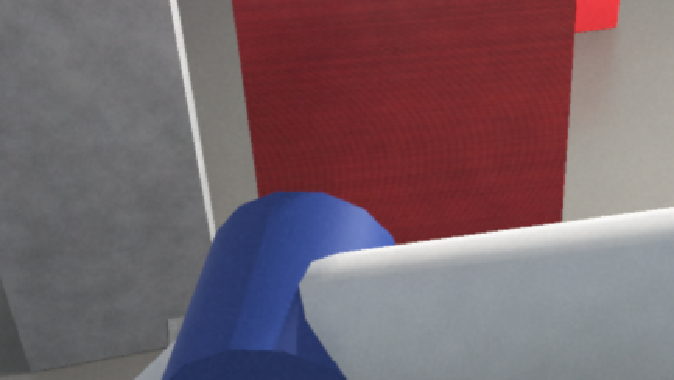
The camera's distance to the spot at column 361, row 125 comes out to 682mm.
The vector from the spot at column 310, row 35 to the spot at column 572, row 211 has a length of 2030mm.
Out of the spot at column 491, row 215 and the spot at column 670, row 335, the one further from the camera is the spot at column 491, row 215.
Comparing the spot at column 310, row 35 and the spot at column 70, row 102, the smaller distance from the camera belongs to the spot at column 310, row 35.
Measured in 3D, the distance from the spot at column 70, row 102 to the spot at column 670, row 335 is 1695mm.
The distance of the spot at column 491, row 215 from the spot at column 389, row 45 is about 159mm.
In this image, the depth of the spot at column 389, row 45 is roughly 648mm.
From the lens, the spot at column 572, row 211 is about 2571mm away.
